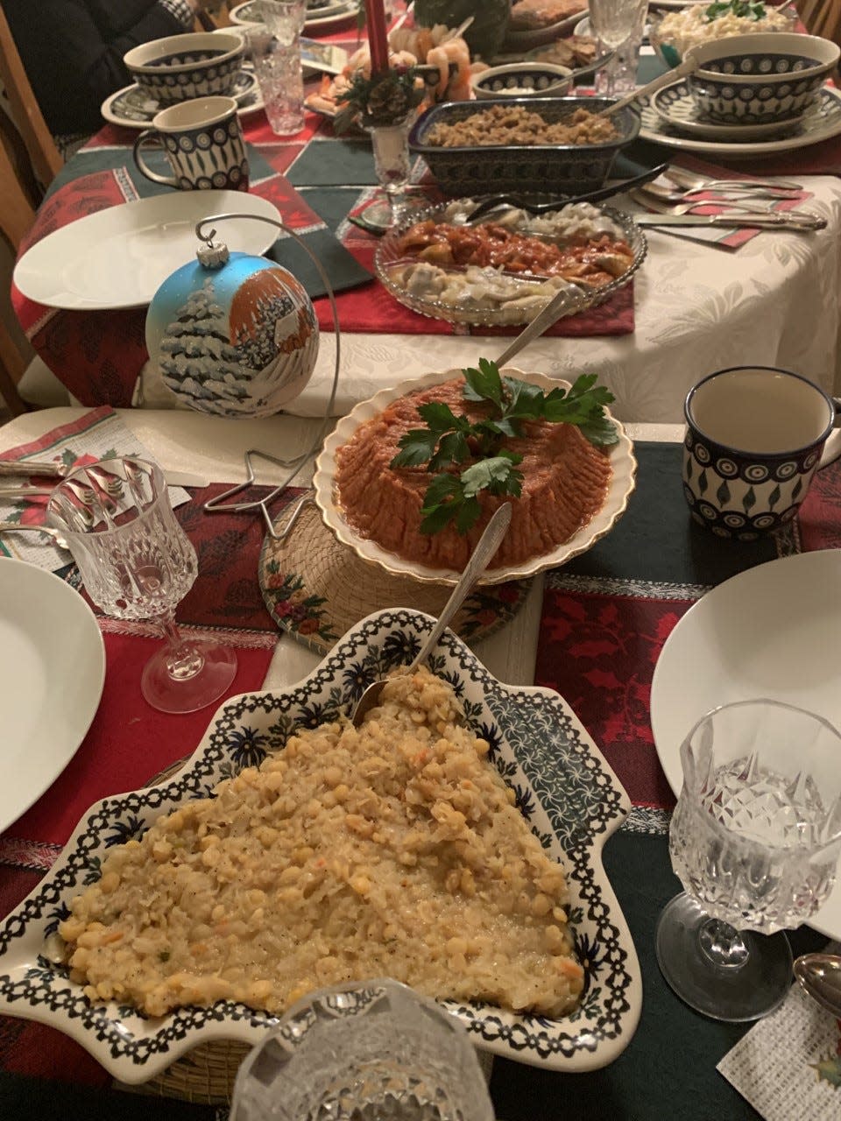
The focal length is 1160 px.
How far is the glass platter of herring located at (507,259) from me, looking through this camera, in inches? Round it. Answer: It's 37 in away.
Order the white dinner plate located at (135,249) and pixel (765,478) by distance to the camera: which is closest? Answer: Pixel (765,478) is nearer the lens.
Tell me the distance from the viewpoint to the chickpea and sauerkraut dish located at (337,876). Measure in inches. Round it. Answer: Maybe 22 in.
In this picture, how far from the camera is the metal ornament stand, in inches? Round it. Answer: I'd say 34 in.
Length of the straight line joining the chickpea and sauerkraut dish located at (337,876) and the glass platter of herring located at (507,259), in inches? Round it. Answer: Around 22 in.
